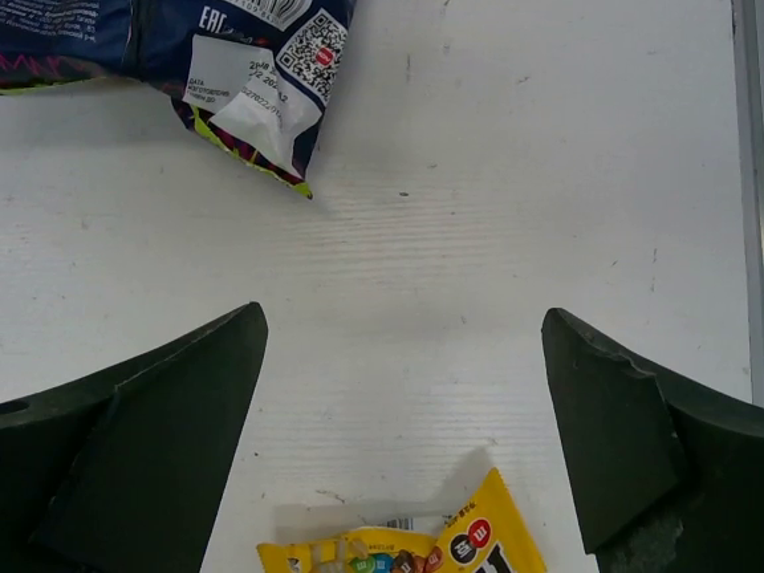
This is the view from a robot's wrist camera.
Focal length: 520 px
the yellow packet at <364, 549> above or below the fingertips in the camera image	below
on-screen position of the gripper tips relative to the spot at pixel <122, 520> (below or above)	above
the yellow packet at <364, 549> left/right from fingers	0.9 inches to the left
